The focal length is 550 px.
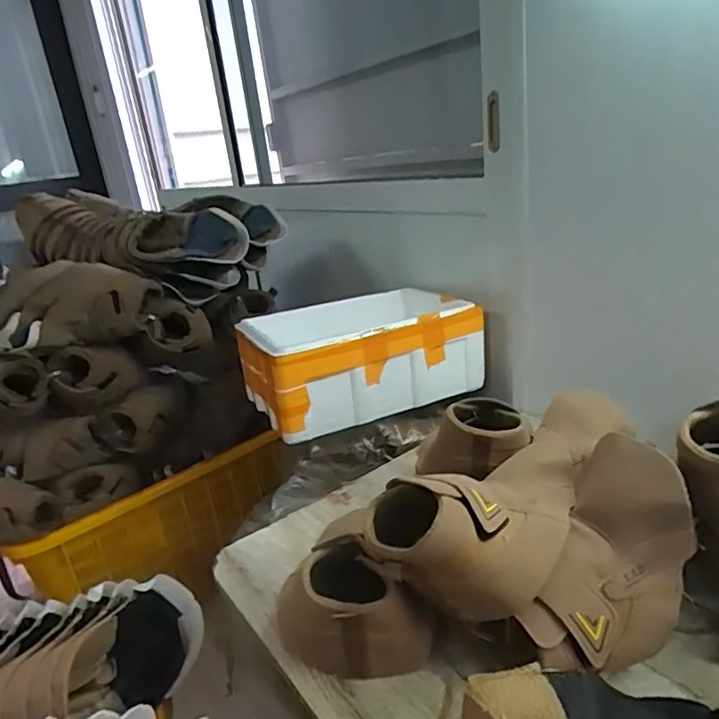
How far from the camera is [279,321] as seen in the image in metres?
1.116

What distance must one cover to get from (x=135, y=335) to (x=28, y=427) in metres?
0.286

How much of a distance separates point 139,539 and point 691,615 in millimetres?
1073

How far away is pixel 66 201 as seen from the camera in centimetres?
129.9

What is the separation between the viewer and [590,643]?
1.583 ft

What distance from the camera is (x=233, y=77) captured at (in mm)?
2523

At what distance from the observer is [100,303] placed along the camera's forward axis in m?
1.064

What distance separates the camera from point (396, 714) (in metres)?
0.500

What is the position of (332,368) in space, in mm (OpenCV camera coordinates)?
(-45, 15, 902)

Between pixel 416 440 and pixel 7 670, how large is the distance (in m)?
0.653

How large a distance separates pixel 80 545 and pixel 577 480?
1.035 metres

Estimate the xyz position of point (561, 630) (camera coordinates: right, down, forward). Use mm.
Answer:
(178, 238, 481)

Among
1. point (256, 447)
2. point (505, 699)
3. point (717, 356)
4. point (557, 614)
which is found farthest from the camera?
point (256, 447)

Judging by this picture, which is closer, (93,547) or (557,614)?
(557,614)

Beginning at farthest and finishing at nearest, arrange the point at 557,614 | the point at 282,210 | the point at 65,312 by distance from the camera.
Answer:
the point at 282,210, the point at 65,312, the point at 557,614

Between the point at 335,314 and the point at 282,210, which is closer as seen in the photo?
the point at 335,314

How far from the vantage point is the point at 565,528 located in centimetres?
52.2

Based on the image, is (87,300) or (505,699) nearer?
(505,699)

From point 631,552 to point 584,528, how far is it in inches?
1.74

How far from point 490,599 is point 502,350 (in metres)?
0.651

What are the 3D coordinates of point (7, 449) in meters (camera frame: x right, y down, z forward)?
(-0.721, 0.185, 1.122)

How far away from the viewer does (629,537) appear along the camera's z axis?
50.4 cm

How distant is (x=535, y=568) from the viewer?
476 mm
